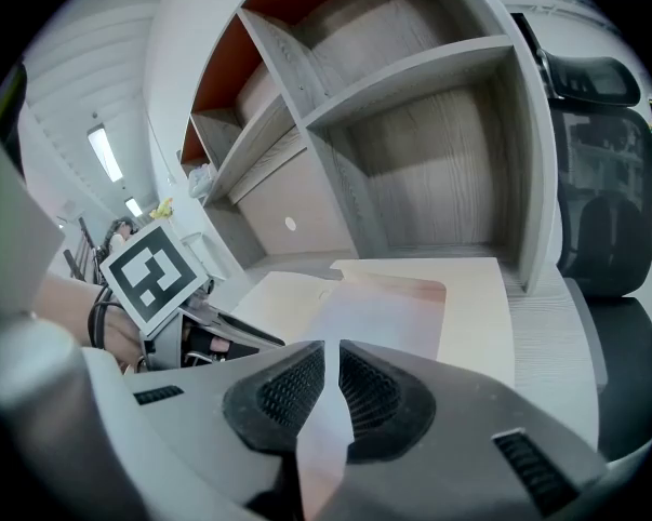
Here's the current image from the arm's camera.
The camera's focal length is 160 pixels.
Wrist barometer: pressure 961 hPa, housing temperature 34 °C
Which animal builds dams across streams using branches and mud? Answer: The beaver
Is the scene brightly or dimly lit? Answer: Brightly lit
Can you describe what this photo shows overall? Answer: A gripper is reaching over a pale desk where an open cream folder lies, with a thin, pale pinkish sheet at the gripper's fingers. Behind the desk are wood-grain shelves that look mostly empty, and a dark office chair stands to the right. On the left, another device with a black and white square marker is visible near someone's arm, under a white ceiling with lights.
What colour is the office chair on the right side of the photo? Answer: Black
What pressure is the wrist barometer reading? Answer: 961 hPa
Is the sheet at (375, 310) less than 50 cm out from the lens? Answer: yes
